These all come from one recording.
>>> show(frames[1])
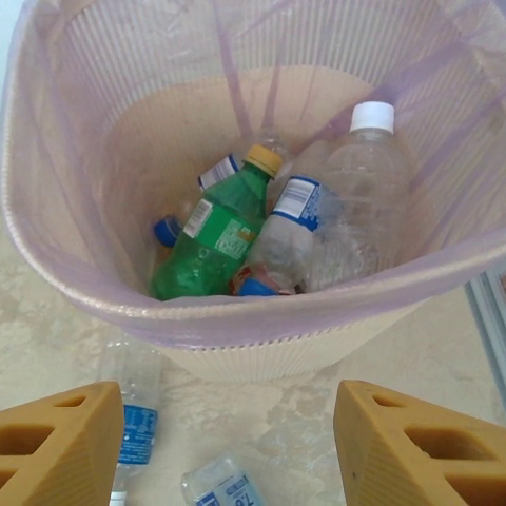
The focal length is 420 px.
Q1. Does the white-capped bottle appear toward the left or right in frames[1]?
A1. left

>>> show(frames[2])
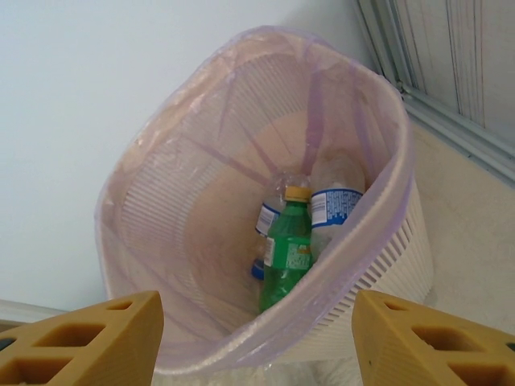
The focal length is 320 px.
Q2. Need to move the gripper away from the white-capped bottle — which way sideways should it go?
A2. left

